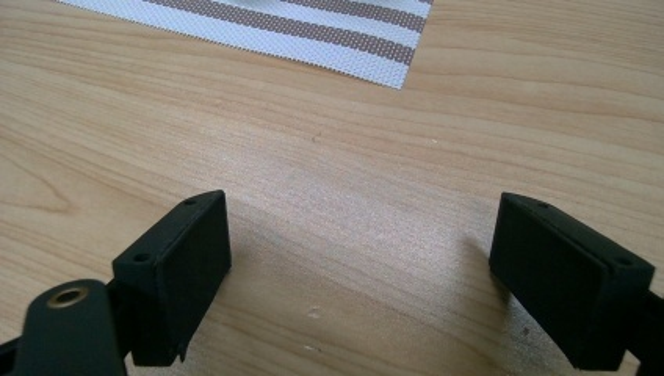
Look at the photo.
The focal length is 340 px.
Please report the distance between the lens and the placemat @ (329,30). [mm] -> around 154 millimetres
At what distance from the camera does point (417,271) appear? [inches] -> around 4.0 inches
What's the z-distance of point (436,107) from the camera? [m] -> around 0.133 metres
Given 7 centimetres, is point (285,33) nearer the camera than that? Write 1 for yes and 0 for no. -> 0
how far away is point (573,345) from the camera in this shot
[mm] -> around 63 millimetres
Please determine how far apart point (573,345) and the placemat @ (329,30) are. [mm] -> around 143 millimetres
